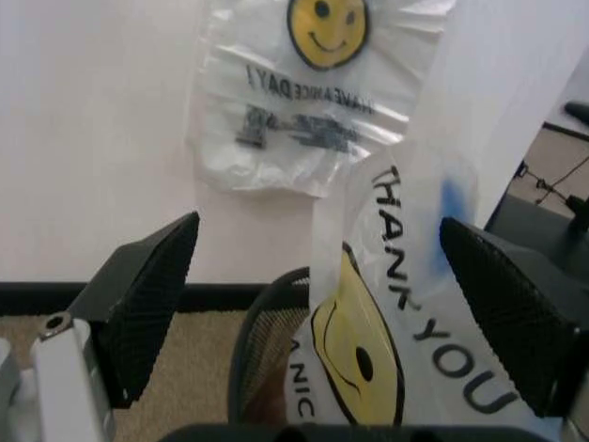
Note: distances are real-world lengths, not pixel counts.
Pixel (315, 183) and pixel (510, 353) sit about 40.1 centimeters from each other.
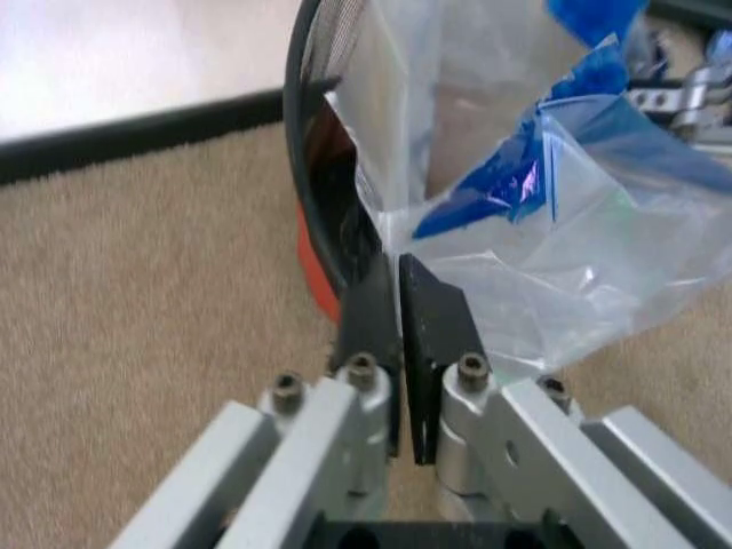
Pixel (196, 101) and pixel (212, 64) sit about 5.0 centimeters from each other.
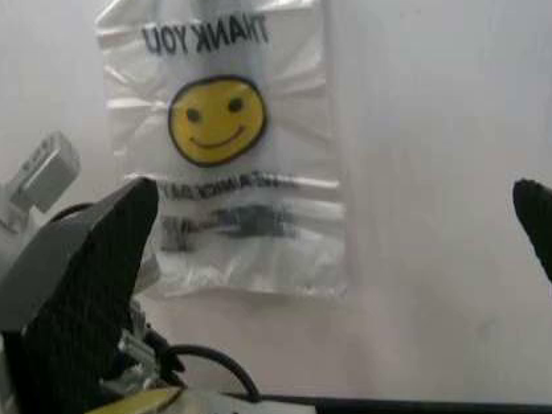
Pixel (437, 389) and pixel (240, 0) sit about 50.1 centimeters from each other.
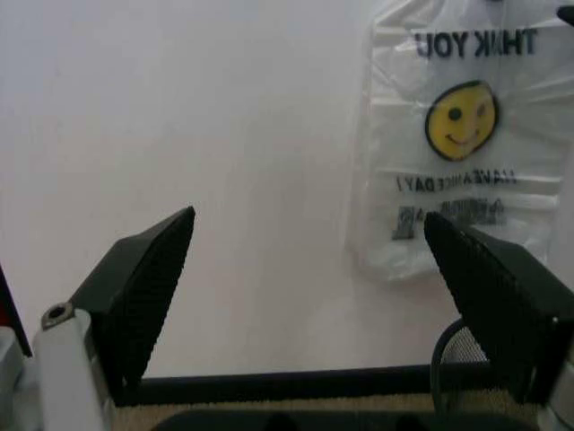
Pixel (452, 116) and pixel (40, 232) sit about 67.9 centimeters from each other.
